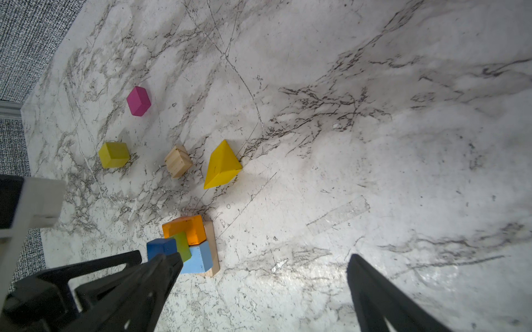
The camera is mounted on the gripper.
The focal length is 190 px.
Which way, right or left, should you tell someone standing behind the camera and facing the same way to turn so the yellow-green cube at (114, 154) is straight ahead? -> left
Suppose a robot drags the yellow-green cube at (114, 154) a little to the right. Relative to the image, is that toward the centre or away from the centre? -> toward the centre
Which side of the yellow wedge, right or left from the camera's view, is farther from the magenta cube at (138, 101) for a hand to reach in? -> right
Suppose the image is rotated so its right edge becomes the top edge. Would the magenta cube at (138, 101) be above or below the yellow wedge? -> below
